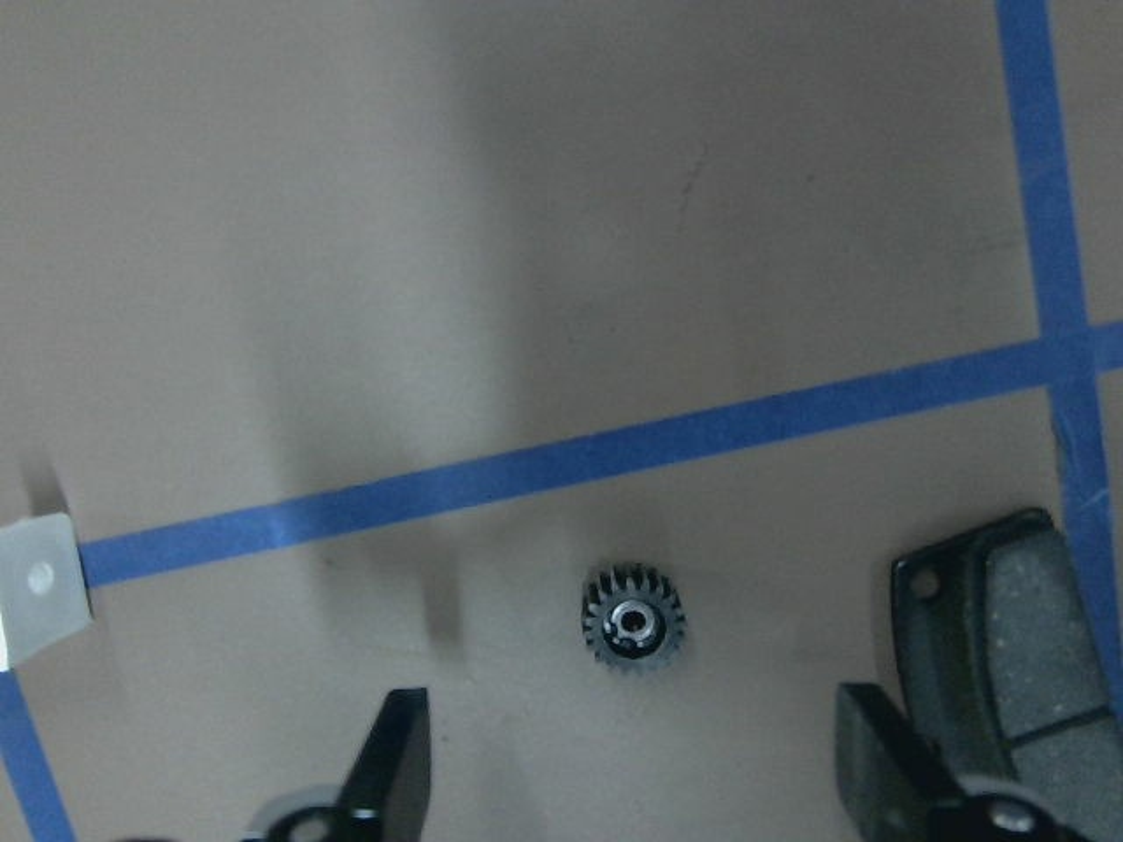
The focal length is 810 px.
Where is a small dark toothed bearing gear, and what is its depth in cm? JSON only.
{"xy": [634, 621], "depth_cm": 17.4}
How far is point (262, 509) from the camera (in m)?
0.17
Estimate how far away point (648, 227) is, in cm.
16.5
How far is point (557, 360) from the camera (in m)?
0.17
